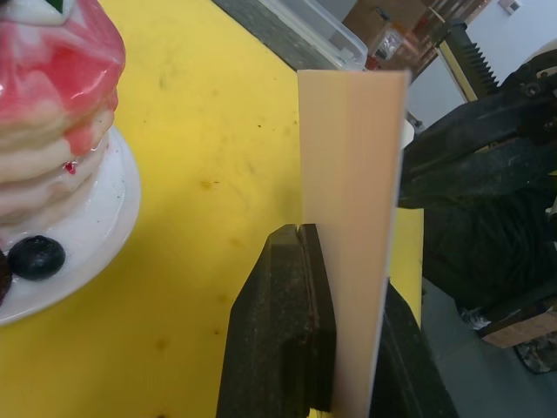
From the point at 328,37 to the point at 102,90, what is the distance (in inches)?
17.19

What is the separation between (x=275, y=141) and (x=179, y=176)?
9.6 centimetres

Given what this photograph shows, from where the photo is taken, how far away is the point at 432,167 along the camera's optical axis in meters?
0.103

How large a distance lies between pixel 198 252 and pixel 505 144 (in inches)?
4.98

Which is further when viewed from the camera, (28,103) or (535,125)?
(535,125)

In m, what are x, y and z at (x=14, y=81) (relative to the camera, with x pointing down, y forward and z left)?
(-0.029, 0.076, 0.059)

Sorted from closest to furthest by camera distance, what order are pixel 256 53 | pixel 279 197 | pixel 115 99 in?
pixel 115 99
pixel 279 197
pixel 256 53

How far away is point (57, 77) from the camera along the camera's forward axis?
0.086m

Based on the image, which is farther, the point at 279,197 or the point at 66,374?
the point at 279,197

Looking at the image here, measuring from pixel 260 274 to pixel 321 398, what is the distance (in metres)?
0.025

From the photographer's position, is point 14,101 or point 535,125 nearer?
point 14,101

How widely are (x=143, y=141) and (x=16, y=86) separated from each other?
0.104 metres

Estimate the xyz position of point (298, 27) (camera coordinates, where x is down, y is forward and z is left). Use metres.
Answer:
(-0.191, 0.359, -0.021)

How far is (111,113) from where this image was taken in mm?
116

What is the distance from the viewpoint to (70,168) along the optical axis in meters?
0.108

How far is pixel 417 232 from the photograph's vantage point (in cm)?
29.1

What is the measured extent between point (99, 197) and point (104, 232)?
0.014 m

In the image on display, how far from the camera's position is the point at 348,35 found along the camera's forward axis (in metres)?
0.462

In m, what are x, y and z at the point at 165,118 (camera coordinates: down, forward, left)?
(-0.053, 0.201, 0.066)

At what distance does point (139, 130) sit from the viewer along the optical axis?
0.183m

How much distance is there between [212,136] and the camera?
21.6 cm

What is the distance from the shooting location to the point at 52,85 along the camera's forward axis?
8.4 centimetres

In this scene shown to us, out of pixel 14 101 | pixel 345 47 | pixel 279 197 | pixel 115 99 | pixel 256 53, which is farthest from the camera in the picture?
pixel 345 47
